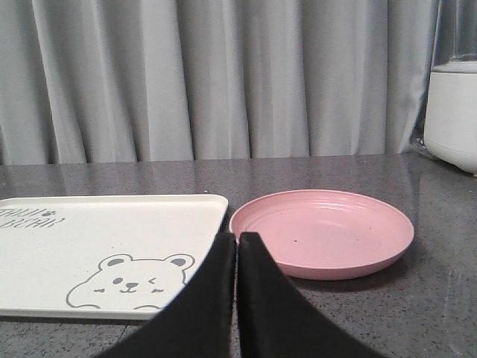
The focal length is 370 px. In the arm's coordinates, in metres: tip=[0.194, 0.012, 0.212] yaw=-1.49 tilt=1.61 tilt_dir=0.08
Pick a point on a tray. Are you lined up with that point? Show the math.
Tray: pixel (82, 256)
Where the gripper would land if lowered straight down: below the image
Gap right in the image ≈ -0.185 m
Gap up in the image ≈ 0.266 m
Image right, in the arm's axes = (cos(yaw), sin(yaw)) = (cos(-1.49), sin(-1.49)) = (0.081, -0.997)
Image up, in the arm's axes = (-sin(yaw), cos(yaw)) = (0.997, 0.081)
Move = gap right × image right + gap up × image up = -0.185 × (0.081, -0.997) + 0.266 × (0.997, 0.081) = (0.250, 0.206) m
Target = tip + move = (0.194, 0.012) + (0.250, 0.206) = (0.444, 0.218) m
Distance to move = √(0.250² + 0.206²) = 0.324 m
Lined up (within 0.02 m)? 0.324 ≥ 0.02, so no
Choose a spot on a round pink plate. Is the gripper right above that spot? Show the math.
Round pink plate: pixel (320, 234)
Where the gripper would land if lowered straight down: below the image
Gap right in the image ≈ 0.091 m
Gap up in the image ≈ 0.280 m
Image right, in the arm's axes = (cos(yaw), sin(yaw)) = (cos(-1.49), sin(-1.49)) = (0.081, -0.997)
Image up, in the arm's axes = (-sin(yaw), cos(yaw)) = (0.997, 0.081)
Move = gap right × image right + gap up × image up = 0.091 × (0.081, -0.997) + 0.280 × (0.997, 0.081) = (0.287, -0.068) m
Target = tip + move = (0.194, 0.012) + (0.287, -0.068) = (0.481, -0.056) m
Distance to move = √(0.287² + (-0.068)²) = 0.295 m
Lined up (within 0.02 m)? 0.295 ≥ 0.02, so no
